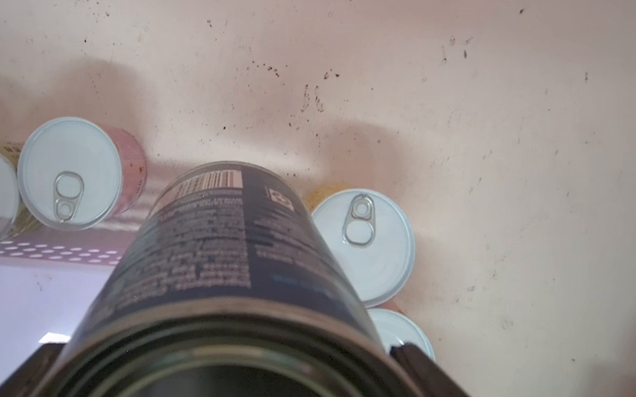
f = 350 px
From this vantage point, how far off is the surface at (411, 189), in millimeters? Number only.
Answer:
322
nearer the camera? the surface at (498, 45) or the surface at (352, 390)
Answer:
surface at (352, 390)
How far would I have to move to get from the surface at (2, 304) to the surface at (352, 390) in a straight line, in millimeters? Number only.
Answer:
350
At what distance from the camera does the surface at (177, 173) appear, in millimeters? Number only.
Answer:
284
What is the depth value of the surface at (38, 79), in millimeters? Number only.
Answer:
253
